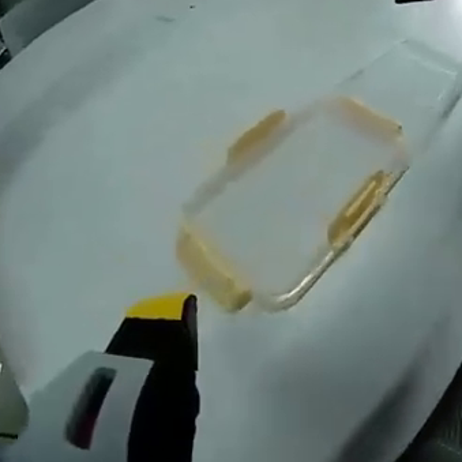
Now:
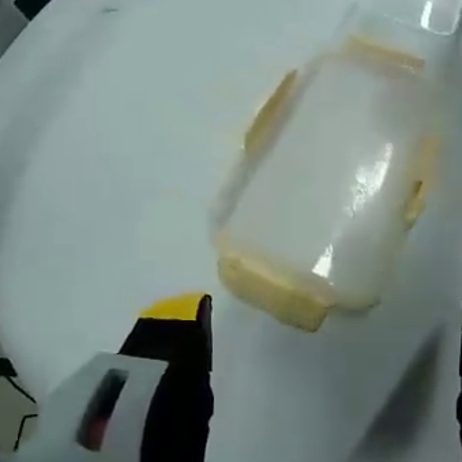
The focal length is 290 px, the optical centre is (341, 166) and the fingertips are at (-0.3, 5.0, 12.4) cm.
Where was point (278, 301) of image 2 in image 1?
[213, 280]
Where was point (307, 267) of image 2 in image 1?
[245, 263]
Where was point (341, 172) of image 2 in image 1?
[299, 199]
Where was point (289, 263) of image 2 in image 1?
[233, 255]
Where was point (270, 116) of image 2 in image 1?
[253, 143]
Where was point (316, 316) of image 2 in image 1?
[236, 299]
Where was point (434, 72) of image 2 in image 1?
[410, 138]
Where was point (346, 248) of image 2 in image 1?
[283, 256]
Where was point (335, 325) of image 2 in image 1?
[252, 312]
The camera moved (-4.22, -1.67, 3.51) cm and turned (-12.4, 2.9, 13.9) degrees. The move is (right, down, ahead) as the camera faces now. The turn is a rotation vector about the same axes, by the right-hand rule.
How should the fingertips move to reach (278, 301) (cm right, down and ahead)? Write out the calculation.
Same point in image 1: (213, 280)
Lens distortion: too large to triangulate
Depth ≈ 14.5 cm
Right of the camera ≈ -3.5 cm
Down from the camera ≈ 7.5 cm
From the fingertips = (right, down, depth) - fingertips = (-3.5, 7.5, 14.5) - (-0.3, 5.0, 12.4) = (-3.2, 2.5, 2.1) cm
If I closed now, would that point be between the fingertips? no
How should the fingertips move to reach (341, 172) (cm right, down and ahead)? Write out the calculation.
Same point in image 1: (299, 199)
Lens distortion: small
Corrected for the turn = (299, 199) rotated by (12.4, -2.9, -13.9) degrees = (286, 148)
Disparity in x = 286 - 341 = -55 px
Pixels from centre = 286 - 341 = -55 px
Depth = (focal length × move right - pixels from centre × move ahead) / disparity = (290 × (-4.22) - (-55) × 3.51) / (-55) = (-1223.8 - (-193.05)) / (-55) = -1030.75 / (-55) = 18.7 cm
Right of the camera = (x - centre x) × depth / focal length = (341 - 341) × 18.7 / 290 = 0.0 cm
Down from the camera = (y - centre y) × depth / focal length = (172 - 166) × 18.7 / 290 = 0.4 cm
From the fingertips = (right, down, depth) - fingertips = (0.0, 0.4, 18.7) - (-0.3, 5.0, 12.4) = (0.3, -4.6, 6.3) cm
If I closed now, would that point be between the fingertips? no
